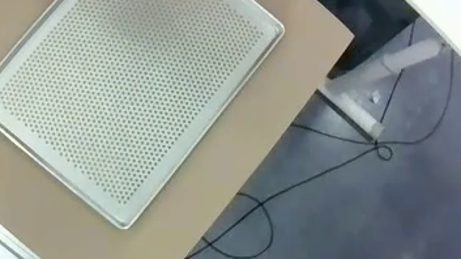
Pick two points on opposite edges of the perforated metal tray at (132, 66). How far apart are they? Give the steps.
Real span ≈ 30.9 cm
Edges: (53, 6), (206, 131)
Apparent span = √((206 − 53)² + (131 − 6)²) = 198 px
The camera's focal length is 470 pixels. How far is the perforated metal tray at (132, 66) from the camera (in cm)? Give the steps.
Distance from the camera = focal length × real span / apparent span = 470 × 30.9 / 198 = 73.3 cm
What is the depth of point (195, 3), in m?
0.719
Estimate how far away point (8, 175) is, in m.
0.683
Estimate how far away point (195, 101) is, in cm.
71.2
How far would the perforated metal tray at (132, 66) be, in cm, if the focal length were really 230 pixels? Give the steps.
Distance from the camera = focal length × real span / apparent span = 230 × 30.9 / 198 = 35.9 cm
